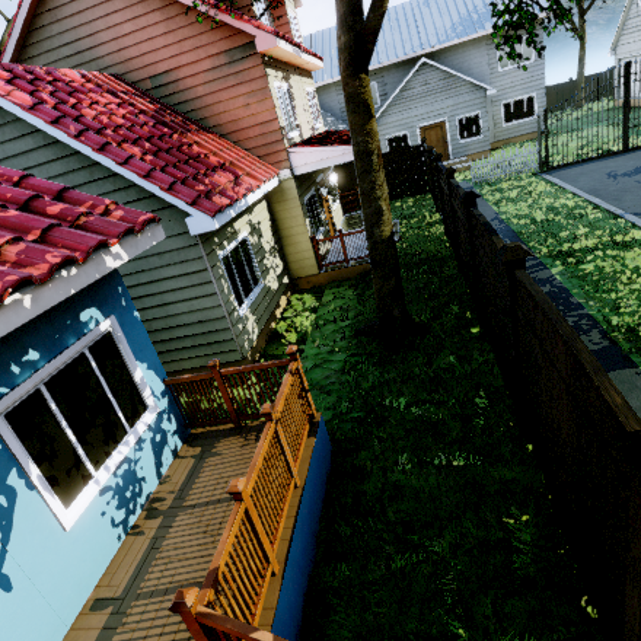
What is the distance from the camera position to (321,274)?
1402cm

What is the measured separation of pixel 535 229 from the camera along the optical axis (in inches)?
554

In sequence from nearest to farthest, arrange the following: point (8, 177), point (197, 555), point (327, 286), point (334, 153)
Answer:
point (197, 555)
point (8, 177)
point (334, 153)
point (327, 286)

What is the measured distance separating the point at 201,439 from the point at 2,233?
11.8ft

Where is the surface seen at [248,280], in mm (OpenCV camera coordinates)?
(-1675, -894, 10875)

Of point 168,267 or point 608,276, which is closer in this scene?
point 168,267

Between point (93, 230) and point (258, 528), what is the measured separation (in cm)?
344

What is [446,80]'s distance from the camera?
26.5 metres

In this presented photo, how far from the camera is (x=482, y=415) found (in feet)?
21.8

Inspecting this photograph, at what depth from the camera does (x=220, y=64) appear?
39.8 ft

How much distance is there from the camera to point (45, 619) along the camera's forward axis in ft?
12.8

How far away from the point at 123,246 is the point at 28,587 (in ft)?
10.9

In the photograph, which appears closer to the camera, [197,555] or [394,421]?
[197,555]

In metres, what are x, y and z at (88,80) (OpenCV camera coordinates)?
(-5.27, -5.39, 10.96)

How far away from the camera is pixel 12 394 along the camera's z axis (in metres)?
4.05

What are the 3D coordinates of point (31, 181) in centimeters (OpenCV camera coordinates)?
(-335, -159, 551)

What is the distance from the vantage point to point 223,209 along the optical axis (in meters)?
8.73

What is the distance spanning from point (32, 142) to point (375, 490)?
826 centimetres

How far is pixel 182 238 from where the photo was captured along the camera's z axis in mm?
8777

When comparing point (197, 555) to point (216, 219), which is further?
point (216, 219)

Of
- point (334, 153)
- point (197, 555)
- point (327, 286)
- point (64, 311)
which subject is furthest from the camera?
point (327, 286)

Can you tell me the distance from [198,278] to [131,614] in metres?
6.10

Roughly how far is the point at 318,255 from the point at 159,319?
18.7ft
